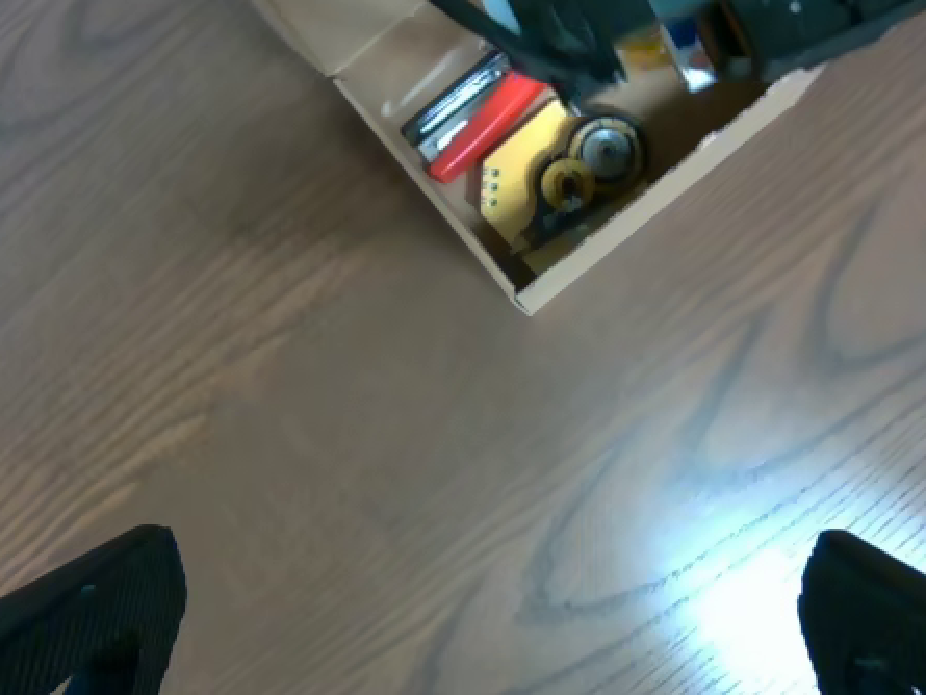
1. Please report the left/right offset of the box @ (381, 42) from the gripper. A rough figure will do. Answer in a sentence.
Compared with the fingertips, the box @ (381, 42) sits off to the side by 48 mm left.
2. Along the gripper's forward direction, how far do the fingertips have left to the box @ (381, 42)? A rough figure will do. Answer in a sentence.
The forward offset of the box @ (381, 42) from the gripper's fingertips along the approach axis is 270 mm.
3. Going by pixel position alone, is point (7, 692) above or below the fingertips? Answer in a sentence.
Point (7, 692) appears below the fingertips in the camera image.
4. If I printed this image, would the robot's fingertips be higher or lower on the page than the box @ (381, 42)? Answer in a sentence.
In the image, the robot's fingertips appear lower than the box @ (381, 42).
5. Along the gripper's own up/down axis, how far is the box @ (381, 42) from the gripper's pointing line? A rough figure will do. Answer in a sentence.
The TCP, moving up or down in the tool frame to center on the box @ (381, 42), needs to go 52 mm up.
